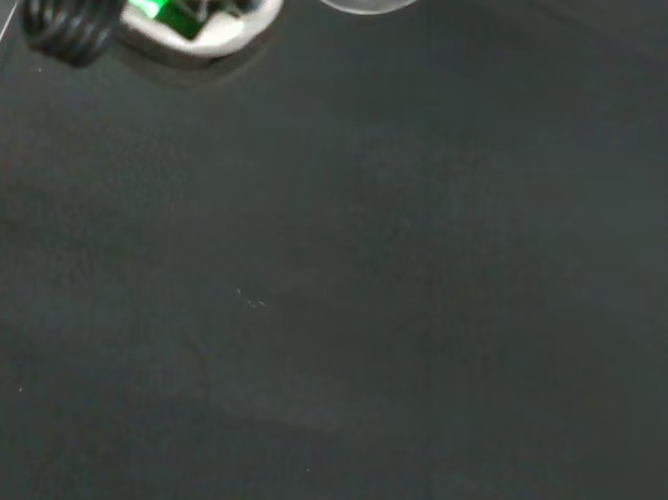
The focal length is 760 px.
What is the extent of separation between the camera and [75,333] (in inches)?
13.18

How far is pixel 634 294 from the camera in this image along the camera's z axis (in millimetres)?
514

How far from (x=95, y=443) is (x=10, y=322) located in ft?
0.21

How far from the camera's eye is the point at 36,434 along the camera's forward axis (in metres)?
0.31

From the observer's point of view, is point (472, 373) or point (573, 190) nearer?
point (472, 373)

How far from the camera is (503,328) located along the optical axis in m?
0.45

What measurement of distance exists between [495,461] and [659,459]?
0.401ft

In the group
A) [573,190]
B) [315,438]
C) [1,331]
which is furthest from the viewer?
[573,190]

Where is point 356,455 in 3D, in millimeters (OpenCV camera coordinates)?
(11, 99, 365)

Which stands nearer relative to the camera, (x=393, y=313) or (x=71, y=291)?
(x=71, y=291)

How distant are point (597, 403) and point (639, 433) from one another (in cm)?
3.3

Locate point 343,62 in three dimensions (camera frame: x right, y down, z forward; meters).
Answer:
(0.007, -0.121, 0.495)

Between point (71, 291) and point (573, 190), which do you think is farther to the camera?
point (573, 190)

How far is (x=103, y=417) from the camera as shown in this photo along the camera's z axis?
0.32 m

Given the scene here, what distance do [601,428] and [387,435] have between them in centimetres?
14.5

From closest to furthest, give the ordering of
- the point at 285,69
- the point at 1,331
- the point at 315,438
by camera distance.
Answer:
1. the point at 1,331
2. the point at 315,438
3. the point at 285,69

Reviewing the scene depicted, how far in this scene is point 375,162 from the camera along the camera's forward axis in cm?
46.5

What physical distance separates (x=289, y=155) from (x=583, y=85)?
11.37 inches

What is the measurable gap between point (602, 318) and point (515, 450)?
5.00 inches

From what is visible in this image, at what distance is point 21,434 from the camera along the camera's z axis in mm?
306

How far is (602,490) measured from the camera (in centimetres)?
42.1

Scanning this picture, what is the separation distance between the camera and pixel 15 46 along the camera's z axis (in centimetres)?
39.2

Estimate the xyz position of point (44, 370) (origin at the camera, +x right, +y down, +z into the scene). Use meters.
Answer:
(-0.121, 0.051, 0.322)
